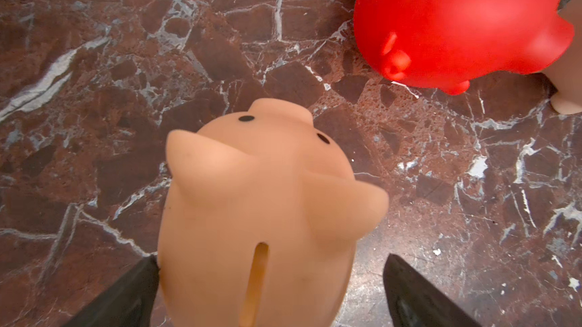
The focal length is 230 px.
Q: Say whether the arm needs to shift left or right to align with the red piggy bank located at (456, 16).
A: right
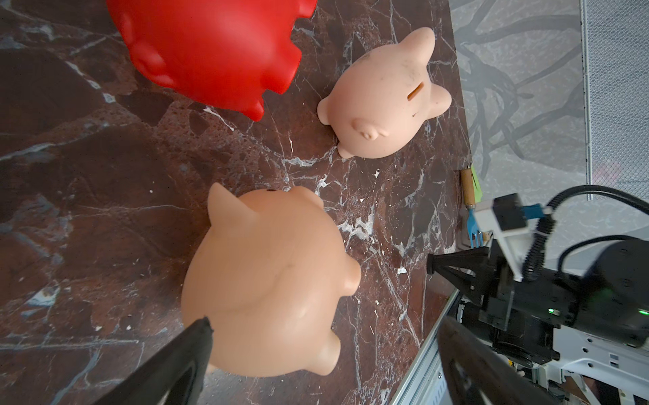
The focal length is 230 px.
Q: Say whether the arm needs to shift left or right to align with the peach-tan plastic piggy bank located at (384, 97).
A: right
